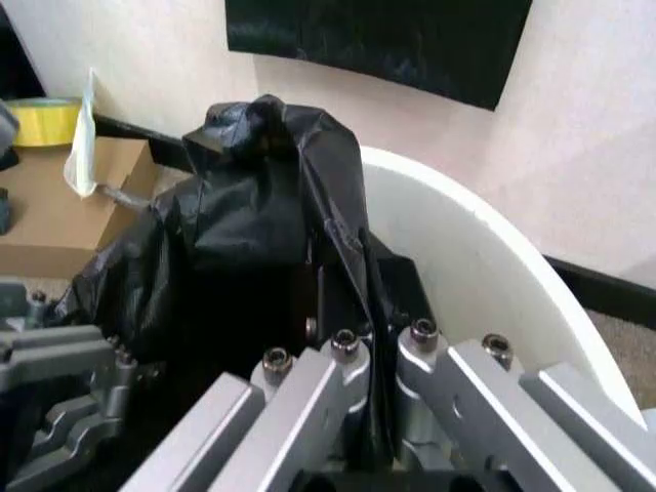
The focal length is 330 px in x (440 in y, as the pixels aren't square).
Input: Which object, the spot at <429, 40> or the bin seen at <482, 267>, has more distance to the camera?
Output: spot at <429, 40>
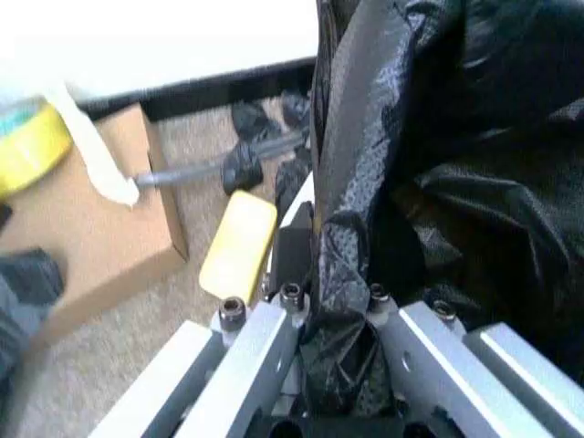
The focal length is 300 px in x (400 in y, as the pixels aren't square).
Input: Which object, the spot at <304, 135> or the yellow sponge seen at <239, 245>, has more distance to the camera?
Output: spot at <304, 135>
